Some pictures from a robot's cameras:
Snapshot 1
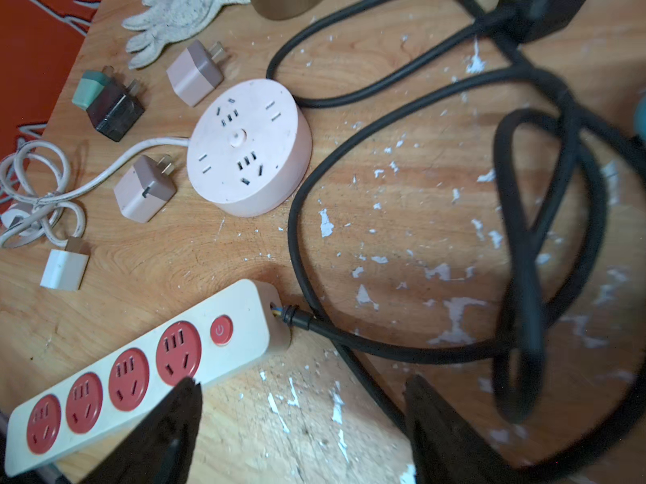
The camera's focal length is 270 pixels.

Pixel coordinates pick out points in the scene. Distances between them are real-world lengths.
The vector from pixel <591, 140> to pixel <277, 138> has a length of 180 mm.
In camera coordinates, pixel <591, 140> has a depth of 157 mm.
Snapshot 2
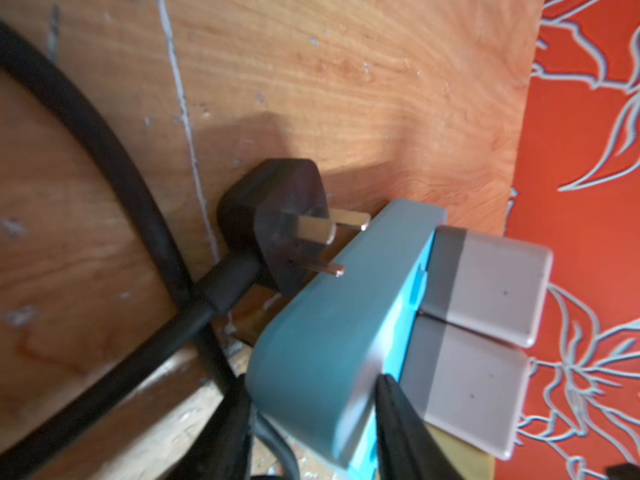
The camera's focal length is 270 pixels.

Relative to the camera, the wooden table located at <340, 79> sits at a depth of 113 mm.
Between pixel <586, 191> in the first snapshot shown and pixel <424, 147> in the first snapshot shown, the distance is 84 mm.
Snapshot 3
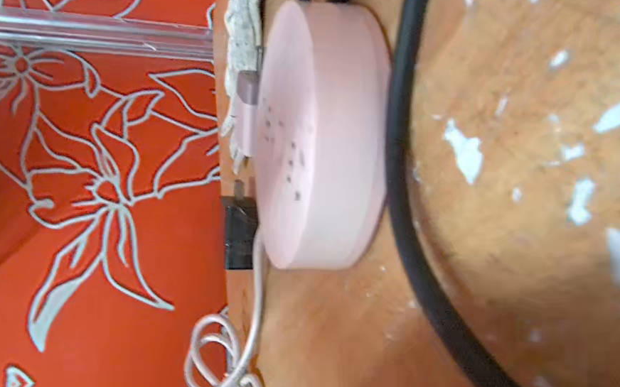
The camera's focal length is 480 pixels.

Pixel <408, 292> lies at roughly 155 mm from the camera.
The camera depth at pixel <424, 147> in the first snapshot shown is 186 mm.
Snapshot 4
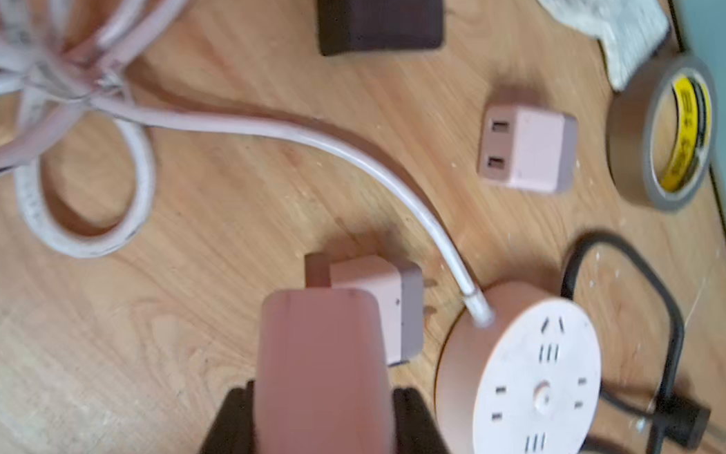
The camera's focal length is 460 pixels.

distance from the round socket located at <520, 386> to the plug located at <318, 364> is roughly 202 mm
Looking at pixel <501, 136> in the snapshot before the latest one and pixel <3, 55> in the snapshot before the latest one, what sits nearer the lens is pixel <501, 136> in the snapshot before the latest one.
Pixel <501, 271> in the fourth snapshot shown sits 284 mm from the camera.
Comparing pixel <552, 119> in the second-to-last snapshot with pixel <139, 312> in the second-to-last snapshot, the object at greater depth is pixel <139, 312> in the second-to-last snapshot.
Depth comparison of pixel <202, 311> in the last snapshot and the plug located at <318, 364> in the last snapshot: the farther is pixel <202, 311> in the last snapshot.
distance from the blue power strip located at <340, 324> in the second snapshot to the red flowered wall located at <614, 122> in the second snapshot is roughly 616 mm
